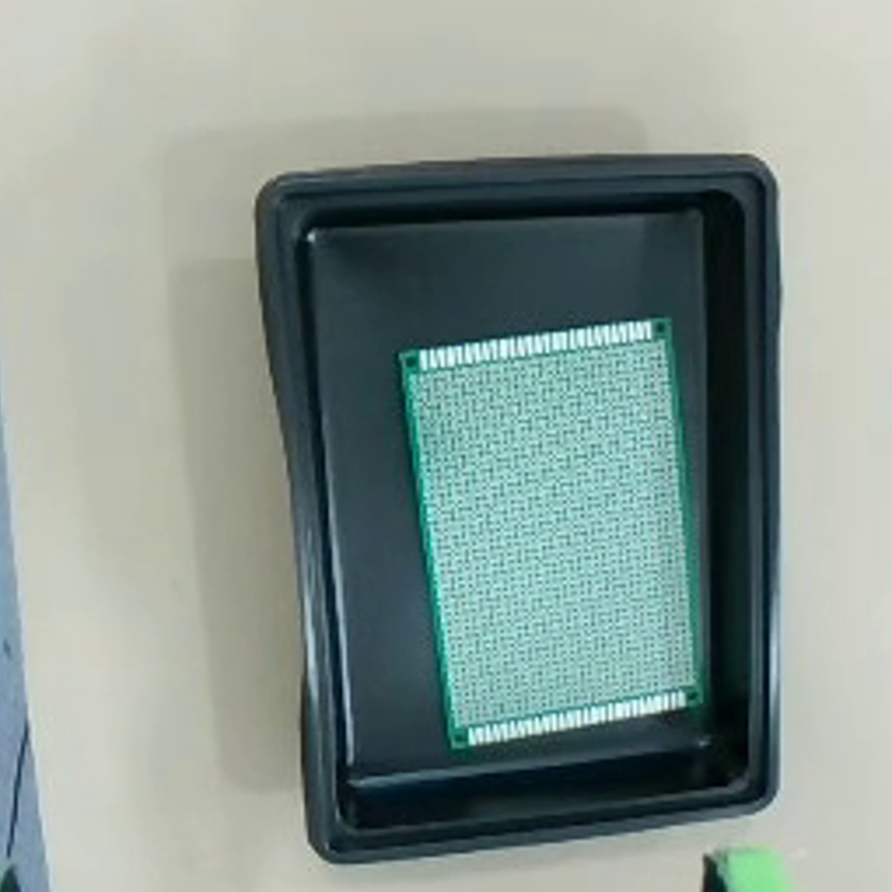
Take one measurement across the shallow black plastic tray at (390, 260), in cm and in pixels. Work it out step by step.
True span: about 13.3 cm
Edges: (294, 520), (775, 480)
Span in the image = sqrt((775 - 294)^2 + (520 - 480)^2) = 483 px
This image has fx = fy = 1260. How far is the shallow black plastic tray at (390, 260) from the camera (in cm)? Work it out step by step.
Distance = focal length * true span / span in the image = 1260 * 13.3 / 483 = 34.7 cm
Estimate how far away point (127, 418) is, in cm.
34.7
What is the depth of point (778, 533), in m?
0.343
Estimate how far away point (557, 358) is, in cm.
35.2
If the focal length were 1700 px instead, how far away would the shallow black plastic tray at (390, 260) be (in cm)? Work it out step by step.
Distance = focal length * true span / span in the image = 1700 * 13.3 / 483 = 46.8 cm
